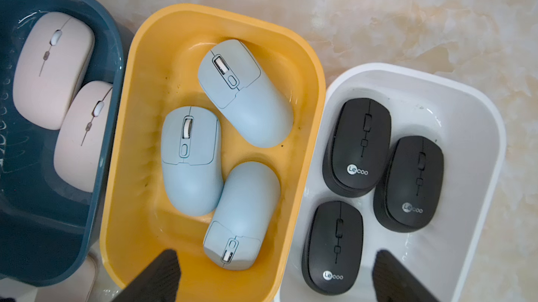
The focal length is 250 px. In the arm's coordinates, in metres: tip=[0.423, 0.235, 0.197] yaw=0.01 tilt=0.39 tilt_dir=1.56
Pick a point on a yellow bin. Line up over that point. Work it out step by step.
Yellow bin: at (145, 226)
Where the gripper would land: (277, 165)
Gap right in the image ≈ -0.142 m
Gap up in the image ≈ -0.064 m
Image right, in the arm's axes = (cos(yaw), sin(yaw)) = (cos(0.01), sin(0.01)) = (1.000, 0.010)
Image up, in the arm's axes = (-sin(yaw), cos(yaw)) = (-0.010, 1.000)
Move = gap right × image right + gap up × image up = -0.142 × (1.000, 0.010) + (-0.064) × (-0.010, 1.000) = (-0.141, -0.065) m
Target = tip + move = (0.423, 0.235) + (-0.141, -0.065) = (0.282, 0.170) m
Distance to move = √((-0.141)² + (-0.065)²) = 0.155 m
Lined up already (within 0.02 m)? 0.155 ≥ 0.02, so no
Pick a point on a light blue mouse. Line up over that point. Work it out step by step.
Light blue mouse: at (190, 147)
Where the gripper would land: (277, 165)
Gap right in the image ≈ -0.083 m
Gap up in the image ≈ 0.022 m
Image right, in the arm's axes = (cos(yaw), sin(yaw)) = (cos(0.01), sin(0.01)) = (1.000, 0.010)
Image up, in the arm's axes = (-sin(yaw), cos(yaw)) = (-0.010, 1.000)
Move = gap right × image right + gap up × image up = -0.083 × (1.000, 0.010) + 0.022 × (-0.010, 1.000) = (-0.083, 0.021) m
Target = tip + move = (0.423, 0.235) + (-0.083, 0.021) = (0.340, 0.256) m
Distance to move = √((-0.083)² + 0.021²) = 0.086 m
Lined up already (within 0.02 m)? 0.086 ≥ 0.02, so no
